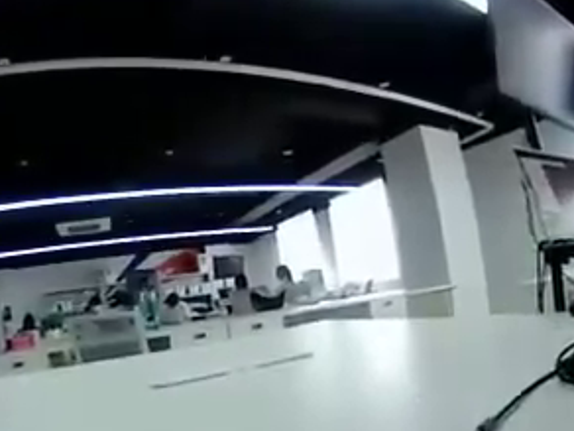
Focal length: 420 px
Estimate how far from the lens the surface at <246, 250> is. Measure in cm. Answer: 654.5 centimeters.
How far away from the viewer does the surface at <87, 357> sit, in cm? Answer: 208.2 centimeters.
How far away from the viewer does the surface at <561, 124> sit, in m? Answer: 0.924 meters.
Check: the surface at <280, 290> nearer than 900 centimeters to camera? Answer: Yes.
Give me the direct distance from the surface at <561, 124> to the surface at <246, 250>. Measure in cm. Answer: 584.5 centimeters.
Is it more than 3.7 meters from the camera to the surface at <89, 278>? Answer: Yes.
